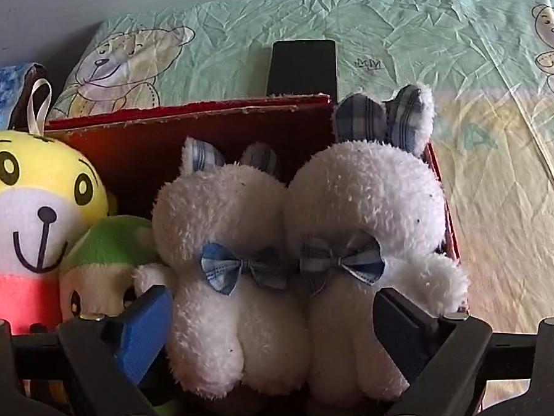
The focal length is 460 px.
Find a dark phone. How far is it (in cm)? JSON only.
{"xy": [304, 65], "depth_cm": 49.2}
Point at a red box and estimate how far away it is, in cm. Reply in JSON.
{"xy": [133, 149], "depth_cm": 29.2}
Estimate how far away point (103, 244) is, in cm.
22.8
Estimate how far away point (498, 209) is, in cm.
35.8
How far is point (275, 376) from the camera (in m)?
0.19
